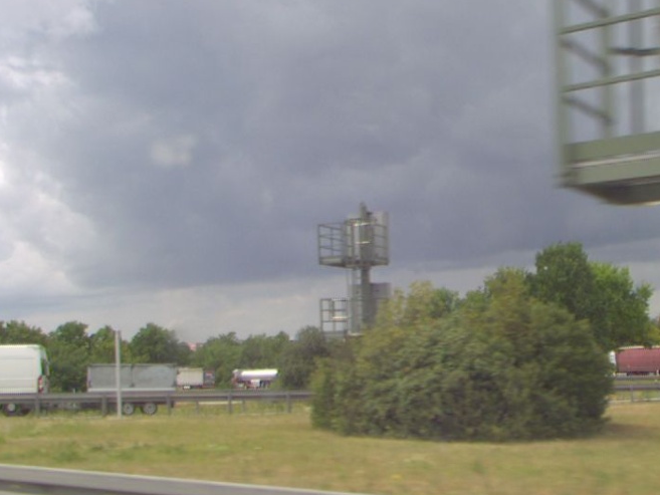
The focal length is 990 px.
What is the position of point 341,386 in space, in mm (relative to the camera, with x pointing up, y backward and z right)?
(-3136, -23033, 285)

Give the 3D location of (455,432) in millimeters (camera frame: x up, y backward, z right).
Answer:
(-3739, -20411, 2679)

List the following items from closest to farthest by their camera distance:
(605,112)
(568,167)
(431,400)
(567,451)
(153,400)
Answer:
(568,167) → (605,112) → (567,451) → (431,400) → (153,400)

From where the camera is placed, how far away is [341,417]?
2229 cm

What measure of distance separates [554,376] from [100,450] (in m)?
10.2

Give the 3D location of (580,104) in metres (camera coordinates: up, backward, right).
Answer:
(0.84, -6.06, 1.55)

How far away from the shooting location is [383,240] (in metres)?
32.6

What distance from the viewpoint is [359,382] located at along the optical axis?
23.1 meters

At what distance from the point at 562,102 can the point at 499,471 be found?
872 centimetres

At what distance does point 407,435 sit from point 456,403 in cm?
138

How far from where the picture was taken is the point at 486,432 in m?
20.1

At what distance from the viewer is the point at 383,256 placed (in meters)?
32.6

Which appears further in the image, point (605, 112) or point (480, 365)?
point (480, 365)

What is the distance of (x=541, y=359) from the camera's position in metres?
21.8

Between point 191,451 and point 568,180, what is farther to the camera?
point 191,451

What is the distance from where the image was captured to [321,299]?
103 feet

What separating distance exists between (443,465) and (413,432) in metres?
6.53

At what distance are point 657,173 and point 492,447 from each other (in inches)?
563

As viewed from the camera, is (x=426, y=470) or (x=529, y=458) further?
(x=529, y=458)

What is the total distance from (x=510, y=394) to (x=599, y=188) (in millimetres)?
15272

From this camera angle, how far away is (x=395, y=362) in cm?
2215

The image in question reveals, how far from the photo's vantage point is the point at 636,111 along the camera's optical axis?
7019 millimetres

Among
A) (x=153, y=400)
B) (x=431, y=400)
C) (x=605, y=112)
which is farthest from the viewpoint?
(x=153, y=400)
